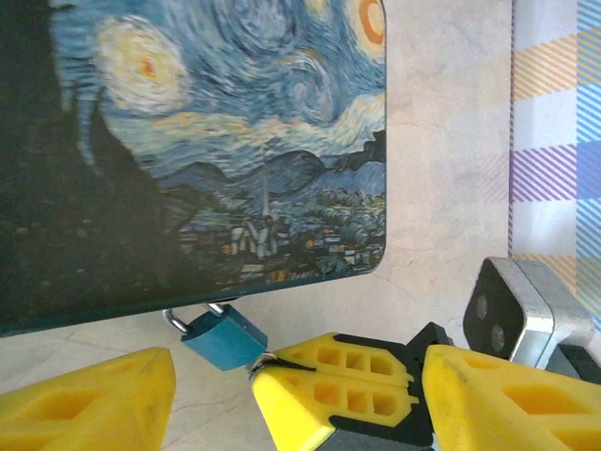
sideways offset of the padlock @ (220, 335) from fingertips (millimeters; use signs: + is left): 28
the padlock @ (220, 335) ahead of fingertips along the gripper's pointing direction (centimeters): 3.7
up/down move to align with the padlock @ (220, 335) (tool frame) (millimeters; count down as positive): 24
